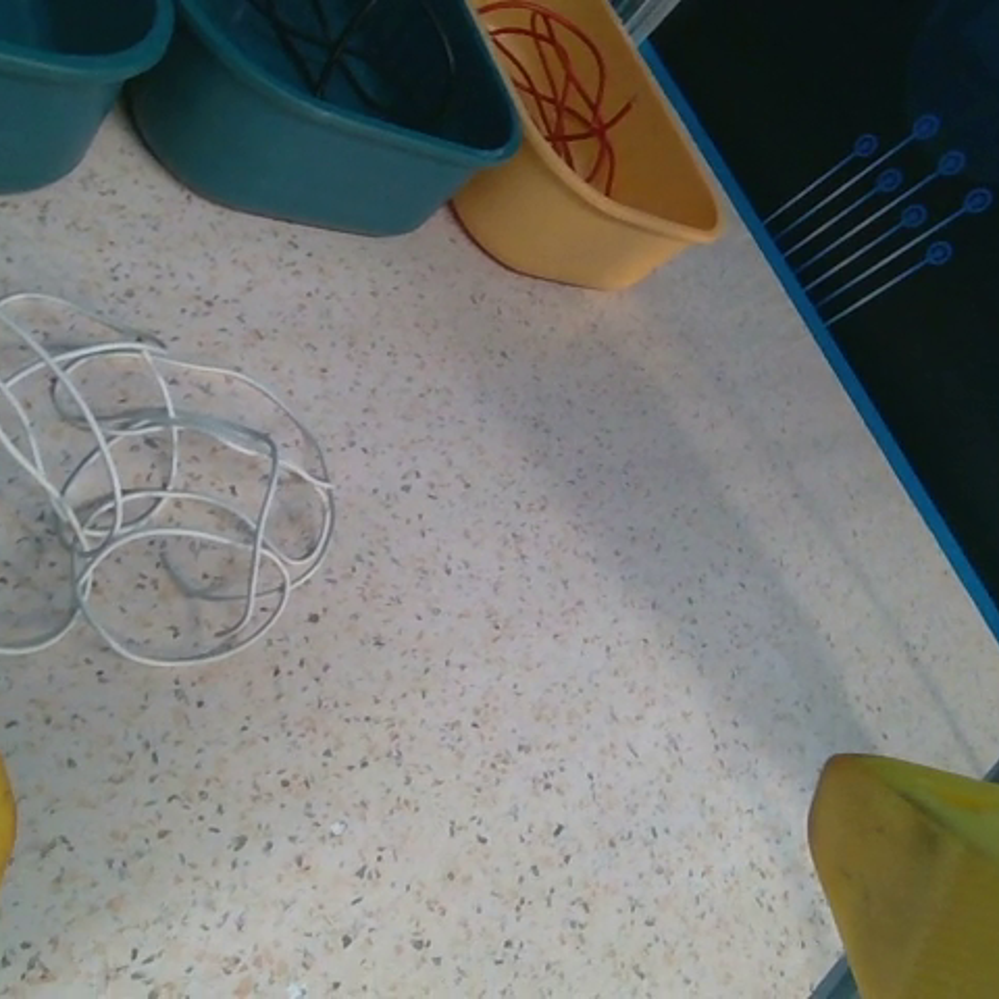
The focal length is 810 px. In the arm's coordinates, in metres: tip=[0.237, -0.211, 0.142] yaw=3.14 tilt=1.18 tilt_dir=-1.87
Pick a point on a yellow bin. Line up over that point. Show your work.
Yellow bin: pixel (594, 223)
Where the gripper would land: (75, 919)
Offset right in the picture ≈ 0.154 m
Offset up in the picture ≈ 0.300 m
Picture right, in the arm's axes = (cos(yaw), sin(yaw)) = (cos(3.14), sin(3.14)) = (-1.000, 0.002)
Picture up, in the arm's axes = (-sin(yaw), cos(yaw)) = (-0.002, -1.000)
Move = offset right · picture right + offset up · picture up = 0.154 · (-1.000, 0.002) + 0.300 · (-0.002, -1.000) = (-0.155, -0.300) m
Goal = tip + move = (0.237, -0.211) + (-0.155, -0.300) = (0.082, -0.511) m
Length of the move = √((-0.155)² + (-0.300)²) = 0.338 m
Already lined up (within 0.02 m)? 0.338 ≥ 0.02, so no
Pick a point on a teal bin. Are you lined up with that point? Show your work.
Teal bin: pixel (363, 157)
Where the gripper would land: (75, 919)
Offset right in the picture ≈ 0.030 m
Offset up in the picture ≈ 0.248 m
Picture right, in the arm's axes = (cos(yaw), sin(yaw)) = (cos(3.14), sin(3.14)) = (-1.000, 0.002)
Picture up, in the arm's axes = (-sin(yaw), cos(yaw)) = (-0.002, -1.000)
Move = offset right · picture right + offset up · picture up = 0.030 · (-1.000, 0.002) + 0.248 · (-0.002, -1.000) = (-0.030, -0.248) m
Goal = tip + move = (0.237, -0.211) + (-0.030, -0.248) = (0.207, -0.459) m
Length of the move = √((-0.030)² + (-0.248)²) = 0.250 m
Lined up (within 0.02 m)? 0.250 ≥ 0.02, so no
